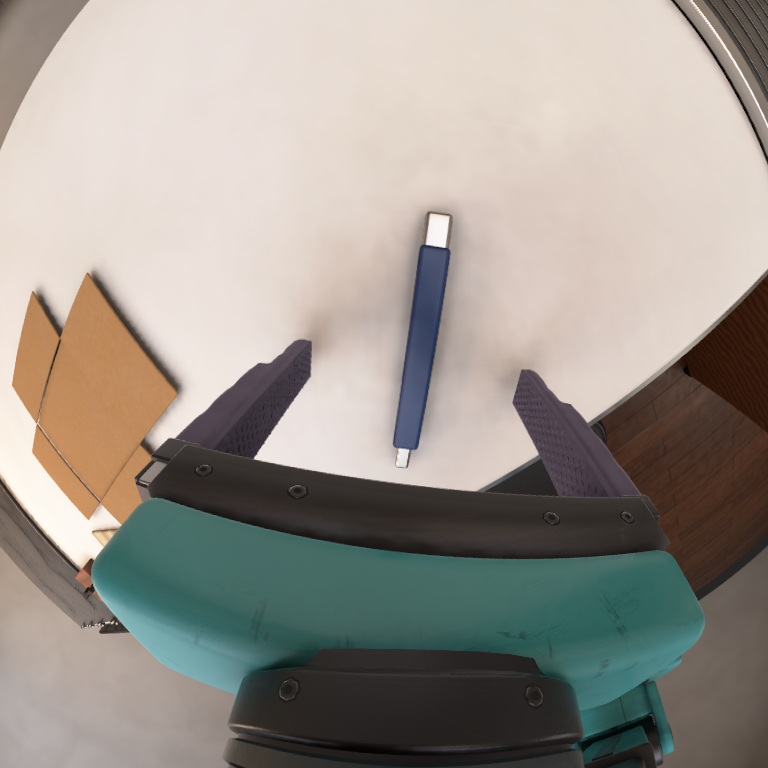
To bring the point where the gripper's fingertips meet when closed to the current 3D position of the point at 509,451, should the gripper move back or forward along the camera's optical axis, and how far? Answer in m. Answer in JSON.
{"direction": "forward", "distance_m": 0.039}

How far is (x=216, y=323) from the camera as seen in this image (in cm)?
22.4

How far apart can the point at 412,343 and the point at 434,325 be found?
0.056 feet

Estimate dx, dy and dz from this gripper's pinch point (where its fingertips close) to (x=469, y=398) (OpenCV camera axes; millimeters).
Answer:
(40, 17, 24)

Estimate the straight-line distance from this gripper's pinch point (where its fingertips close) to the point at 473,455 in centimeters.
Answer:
8.9

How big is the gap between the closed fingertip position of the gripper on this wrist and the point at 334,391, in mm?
63

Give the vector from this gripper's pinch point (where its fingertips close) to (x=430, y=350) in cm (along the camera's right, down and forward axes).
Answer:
(0.9, -1.3, -0.4)

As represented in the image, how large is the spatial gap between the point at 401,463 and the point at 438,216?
0.167 meters

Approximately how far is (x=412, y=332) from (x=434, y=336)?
1.3cm

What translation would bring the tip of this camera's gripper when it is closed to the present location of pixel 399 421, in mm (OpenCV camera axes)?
(-9, 32, 17)

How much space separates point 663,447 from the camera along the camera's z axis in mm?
1231

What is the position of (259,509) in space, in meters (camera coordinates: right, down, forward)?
(-0.026, 0.026, 0.065)

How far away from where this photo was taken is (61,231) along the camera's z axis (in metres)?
0.197

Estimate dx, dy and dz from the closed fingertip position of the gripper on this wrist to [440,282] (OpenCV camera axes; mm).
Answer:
(13, -50, -21)

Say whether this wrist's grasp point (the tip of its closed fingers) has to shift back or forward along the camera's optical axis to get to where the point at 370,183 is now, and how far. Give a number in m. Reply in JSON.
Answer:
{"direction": "back", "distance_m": 0.027}

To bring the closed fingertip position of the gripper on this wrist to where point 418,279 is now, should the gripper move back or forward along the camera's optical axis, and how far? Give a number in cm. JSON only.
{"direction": "back", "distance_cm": 2.0}

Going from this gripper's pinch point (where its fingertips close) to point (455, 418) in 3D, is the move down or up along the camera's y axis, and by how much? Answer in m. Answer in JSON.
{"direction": "down", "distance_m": 0.031}

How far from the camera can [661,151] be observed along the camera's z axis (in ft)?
0.471

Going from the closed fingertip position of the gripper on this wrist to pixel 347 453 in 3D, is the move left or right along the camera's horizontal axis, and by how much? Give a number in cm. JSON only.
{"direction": "left", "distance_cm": 4.7}

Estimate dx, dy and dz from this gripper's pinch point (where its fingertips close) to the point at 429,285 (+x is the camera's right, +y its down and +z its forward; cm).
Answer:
(0.7, -4.8, -2.0)
